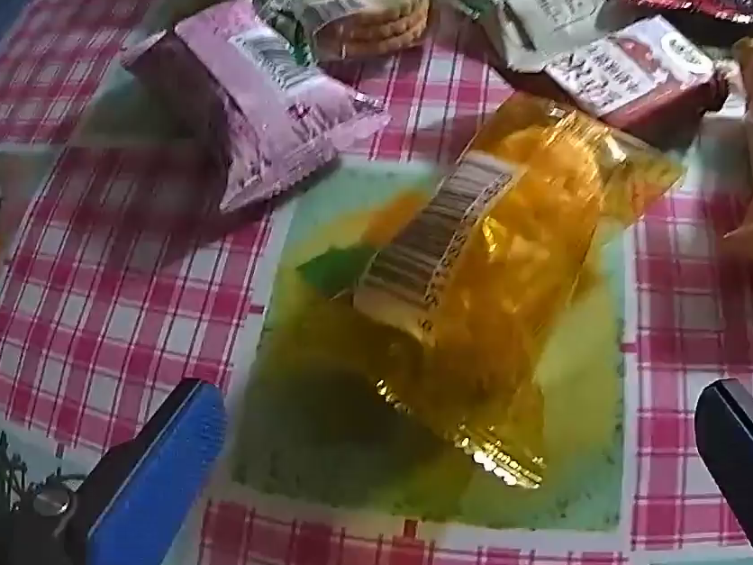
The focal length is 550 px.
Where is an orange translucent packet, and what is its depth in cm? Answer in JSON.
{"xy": [448, 319], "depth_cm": 12.7}
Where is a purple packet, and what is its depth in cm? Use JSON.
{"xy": [272, 115], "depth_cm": 17.3}
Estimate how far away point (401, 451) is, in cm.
14.7
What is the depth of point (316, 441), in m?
0.148
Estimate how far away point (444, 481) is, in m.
0.142
